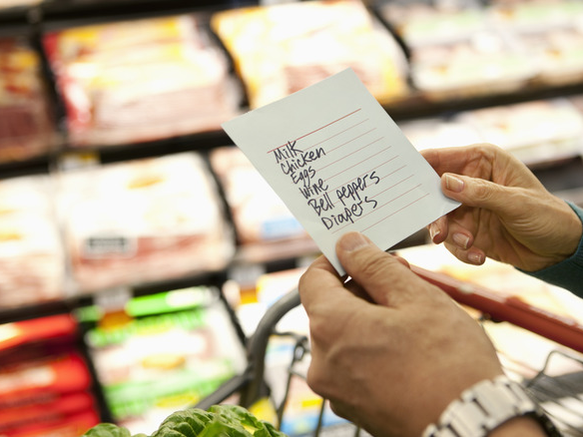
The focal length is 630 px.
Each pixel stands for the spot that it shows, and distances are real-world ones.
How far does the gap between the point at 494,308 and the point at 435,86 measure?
1316 millimetres

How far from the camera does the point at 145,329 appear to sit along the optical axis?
85.4 inches

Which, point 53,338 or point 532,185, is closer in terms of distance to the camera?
point 532,185

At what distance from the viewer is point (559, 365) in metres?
2.02

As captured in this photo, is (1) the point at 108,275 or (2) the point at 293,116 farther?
(1) the point at 108,275

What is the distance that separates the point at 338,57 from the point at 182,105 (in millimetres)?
572

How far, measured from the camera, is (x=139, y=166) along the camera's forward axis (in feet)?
7.45

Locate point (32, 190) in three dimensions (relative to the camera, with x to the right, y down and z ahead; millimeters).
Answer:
(-879, -97, 2161)

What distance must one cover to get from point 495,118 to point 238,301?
1.22 meters

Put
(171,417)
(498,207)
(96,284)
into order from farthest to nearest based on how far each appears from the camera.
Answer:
1. (96,284)
2. (498,207)
3. (171,417)

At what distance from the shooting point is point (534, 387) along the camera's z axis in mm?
1152

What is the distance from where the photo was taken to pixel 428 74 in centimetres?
223

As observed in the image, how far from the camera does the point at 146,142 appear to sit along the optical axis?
2.01 m

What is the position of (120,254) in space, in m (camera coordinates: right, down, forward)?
(-0.55, 0.12, 2.05)

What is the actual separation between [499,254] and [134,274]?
1253mm

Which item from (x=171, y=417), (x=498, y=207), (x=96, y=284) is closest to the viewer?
(x=171, y=417)

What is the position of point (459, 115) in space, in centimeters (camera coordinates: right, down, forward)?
(66, -40, 247)

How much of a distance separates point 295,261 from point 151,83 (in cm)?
77

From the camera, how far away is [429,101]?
219 cm

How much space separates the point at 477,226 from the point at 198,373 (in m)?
1.28

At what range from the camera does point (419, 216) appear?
90cm

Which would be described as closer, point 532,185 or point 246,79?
point 532,185

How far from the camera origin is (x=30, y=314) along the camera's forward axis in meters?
2.00
